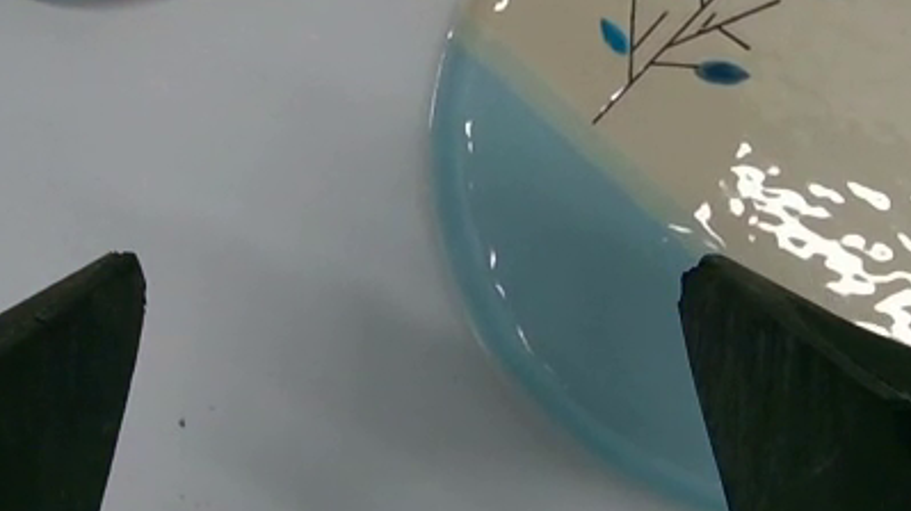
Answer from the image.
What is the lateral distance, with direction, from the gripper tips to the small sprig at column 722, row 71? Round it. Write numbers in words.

Three inches to the right.

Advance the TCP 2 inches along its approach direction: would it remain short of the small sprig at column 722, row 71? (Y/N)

Y.

